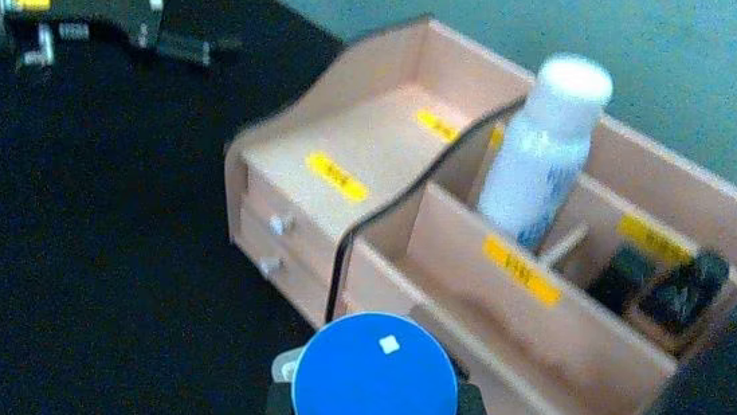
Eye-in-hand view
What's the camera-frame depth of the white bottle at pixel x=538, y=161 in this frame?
~26.5 cm
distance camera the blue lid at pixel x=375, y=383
~15.0 cm
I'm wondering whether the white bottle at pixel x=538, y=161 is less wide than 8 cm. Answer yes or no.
yes
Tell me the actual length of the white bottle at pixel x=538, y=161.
~9.9 cm
